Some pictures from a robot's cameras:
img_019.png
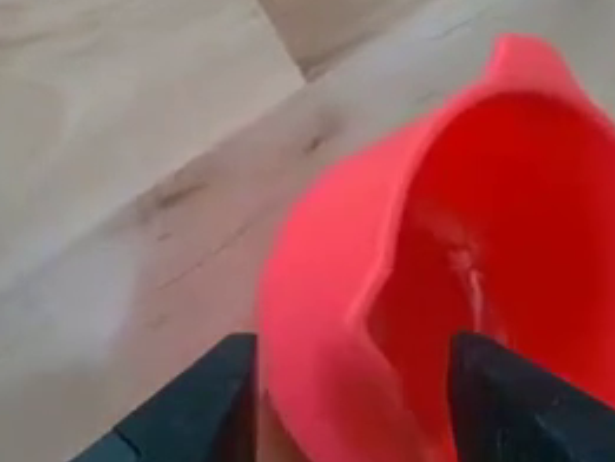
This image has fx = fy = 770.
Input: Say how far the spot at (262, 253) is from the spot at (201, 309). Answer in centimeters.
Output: 1.8 centimeters.
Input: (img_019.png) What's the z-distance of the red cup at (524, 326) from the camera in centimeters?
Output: 16.7 centimeters.
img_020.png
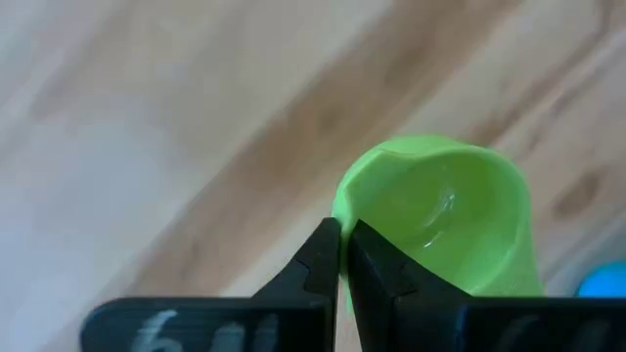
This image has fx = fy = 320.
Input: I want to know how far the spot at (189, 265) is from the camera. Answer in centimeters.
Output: 15.3 centimeters.
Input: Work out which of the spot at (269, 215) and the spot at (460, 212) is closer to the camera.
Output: The spot at (460, 212).
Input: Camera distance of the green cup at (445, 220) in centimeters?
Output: 12.3 centimeters.
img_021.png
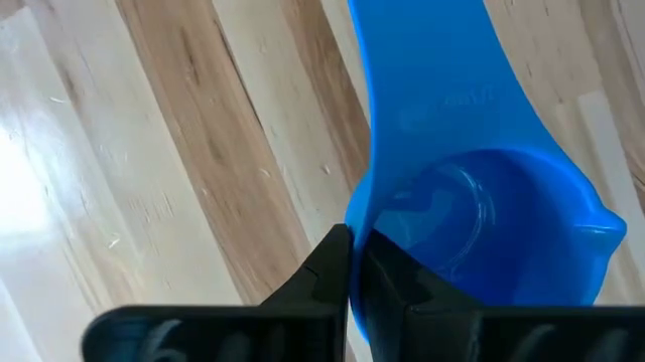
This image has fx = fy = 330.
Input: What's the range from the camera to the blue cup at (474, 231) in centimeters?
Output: 12.9 centimeters.
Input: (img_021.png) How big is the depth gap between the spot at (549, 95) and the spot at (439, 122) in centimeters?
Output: 3.8 centimeters.
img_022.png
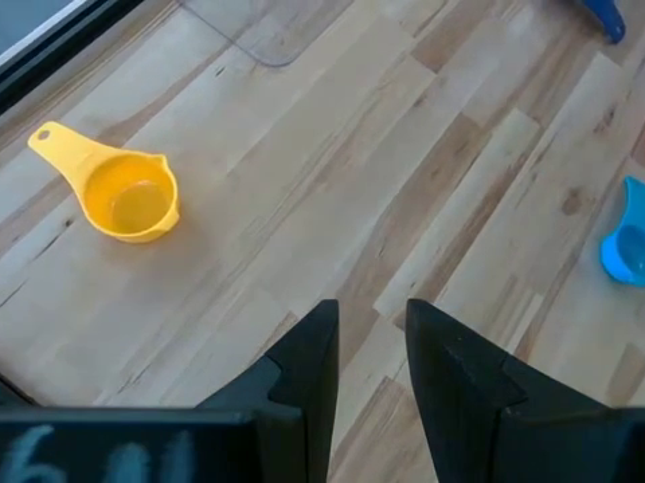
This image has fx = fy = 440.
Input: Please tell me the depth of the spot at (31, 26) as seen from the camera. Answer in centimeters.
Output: 41.8 centimeters.
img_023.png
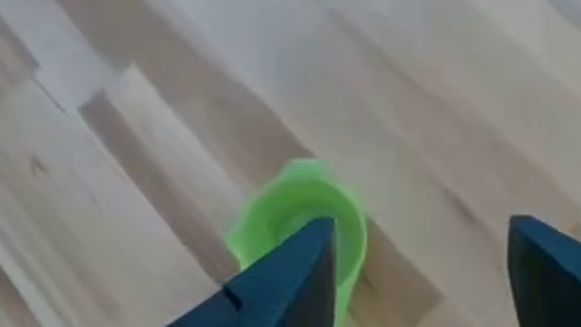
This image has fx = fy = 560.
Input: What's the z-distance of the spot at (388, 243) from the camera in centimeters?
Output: 30.8 centimeters.
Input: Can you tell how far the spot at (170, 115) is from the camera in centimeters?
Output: 35.1 centimeters.
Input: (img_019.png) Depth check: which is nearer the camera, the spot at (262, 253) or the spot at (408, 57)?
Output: The spot at (262, 253).
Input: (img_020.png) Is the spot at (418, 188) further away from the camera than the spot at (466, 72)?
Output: No.
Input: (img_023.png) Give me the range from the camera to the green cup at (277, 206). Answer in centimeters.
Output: 30.9 centimeters.
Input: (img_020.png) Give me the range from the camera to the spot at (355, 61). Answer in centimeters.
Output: 14.0 centimeters.
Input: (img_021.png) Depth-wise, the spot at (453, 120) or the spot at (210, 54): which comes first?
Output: The spot at (453, 120).
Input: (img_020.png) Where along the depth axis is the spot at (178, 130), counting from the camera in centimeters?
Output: 13.6 centimeters.
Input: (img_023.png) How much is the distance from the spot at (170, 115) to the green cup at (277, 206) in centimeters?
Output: 9.4 centimeters.
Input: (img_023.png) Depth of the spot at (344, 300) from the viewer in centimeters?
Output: 30.2 centimeters.
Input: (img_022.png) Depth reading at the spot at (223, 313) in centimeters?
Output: 37.1 centimeters.
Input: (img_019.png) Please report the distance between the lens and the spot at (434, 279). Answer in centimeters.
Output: 16.6 centimeters.
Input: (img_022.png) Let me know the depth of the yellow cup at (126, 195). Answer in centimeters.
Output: 38.2 centimeters.
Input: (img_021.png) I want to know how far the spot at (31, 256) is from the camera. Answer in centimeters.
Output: 17.9 centimeters.
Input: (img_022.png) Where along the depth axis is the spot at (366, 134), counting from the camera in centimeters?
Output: 43.7 centimeters.
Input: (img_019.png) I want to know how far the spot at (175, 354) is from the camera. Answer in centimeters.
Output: 13.8 centimeters.
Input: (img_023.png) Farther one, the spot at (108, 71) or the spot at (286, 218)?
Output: The spot at (108, 71).
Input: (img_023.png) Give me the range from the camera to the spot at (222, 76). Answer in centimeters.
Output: 34.9 centimeters.
